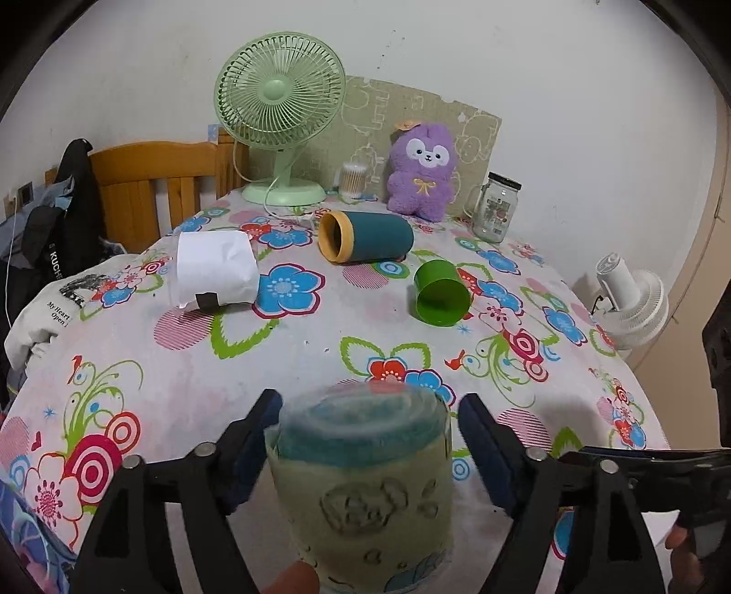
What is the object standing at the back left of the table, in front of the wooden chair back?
It is a pale green electric fan.
From where this photo was taken, how far away is the green fan at (x=280, y=114)? No need to be exact. Don't use digits.
thirty-four centimetres
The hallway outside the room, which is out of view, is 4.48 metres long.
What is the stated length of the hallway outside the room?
4.48 metres.
I'd like to know which is nearer the camera: the wooden chair at (x=156, y=183) or the teal tumbler at (x=365, y=237).
the teal tumbler
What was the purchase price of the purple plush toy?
The photo cannot show that.
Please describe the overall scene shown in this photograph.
A table covered with a colourful floral cloth stands against a pale wall, with several cups or cylindrical containers lying on it. A fan, a purple plush toy and a glass jar are placed towards the back. In the foreground, black gripper jaws are positioned on either side of a wrapped cup with drawings on it.
